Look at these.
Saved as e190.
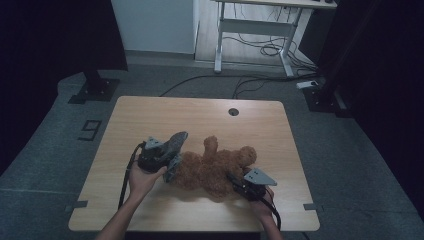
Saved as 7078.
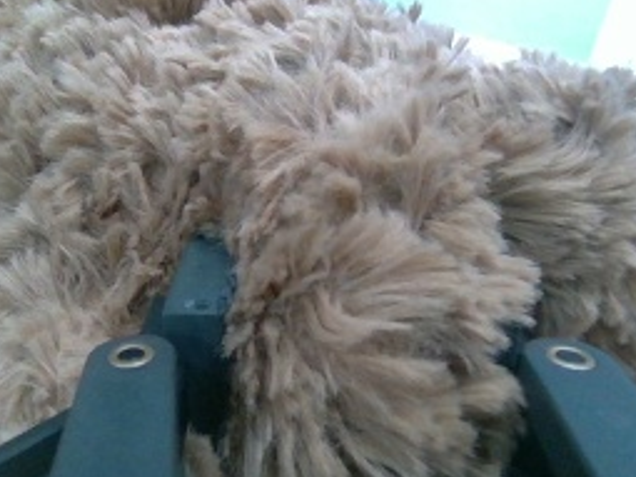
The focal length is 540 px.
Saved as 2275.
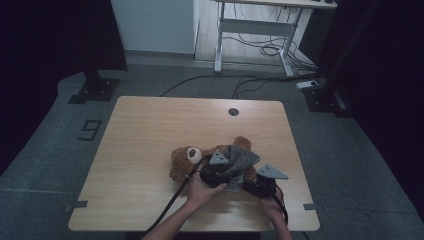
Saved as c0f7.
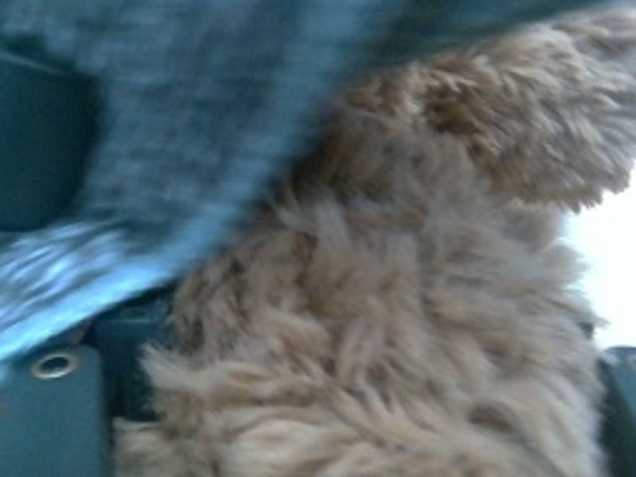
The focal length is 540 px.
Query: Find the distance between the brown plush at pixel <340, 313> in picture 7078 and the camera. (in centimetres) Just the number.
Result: 7.2
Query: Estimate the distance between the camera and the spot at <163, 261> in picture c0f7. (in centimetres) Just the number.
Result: 7.5
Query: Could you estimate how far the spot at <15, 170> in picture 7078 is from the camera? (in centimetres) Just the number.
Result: 9.3
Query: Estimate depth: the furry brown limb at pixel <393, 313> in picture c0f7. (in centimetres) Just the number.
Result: 6.9
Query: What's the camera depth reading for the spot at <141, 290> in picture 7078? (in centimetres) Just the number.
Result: 8.4
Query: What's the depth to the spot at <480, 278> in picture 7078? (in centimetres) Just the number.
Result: 7.6
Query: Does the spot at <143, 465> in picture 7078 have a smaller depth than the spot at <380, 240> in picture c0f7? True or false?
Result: true
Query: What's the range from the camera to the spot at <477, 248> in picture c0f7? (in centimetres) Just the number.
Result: 7.6
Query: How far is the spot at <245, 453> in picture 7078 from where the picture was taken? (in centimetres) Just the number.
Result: 7.0
